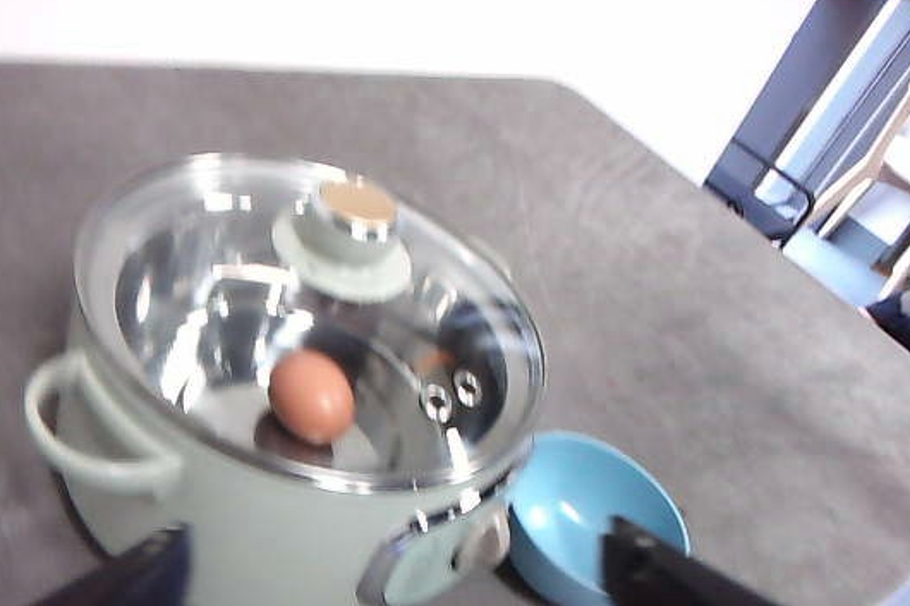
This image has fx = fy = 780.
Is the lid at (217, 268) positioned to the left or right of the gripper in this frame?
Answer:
left
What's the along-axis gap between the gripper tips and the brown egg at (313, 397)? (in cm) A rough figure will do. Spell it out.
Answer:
twenty-nine centimetres
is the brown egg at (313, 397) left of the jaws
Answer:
yes
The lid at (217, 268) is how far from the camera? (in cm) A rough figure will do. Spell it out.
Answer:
forty-six centimetres
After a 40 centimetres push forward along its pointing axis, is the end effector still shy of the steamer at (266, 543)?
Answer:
no
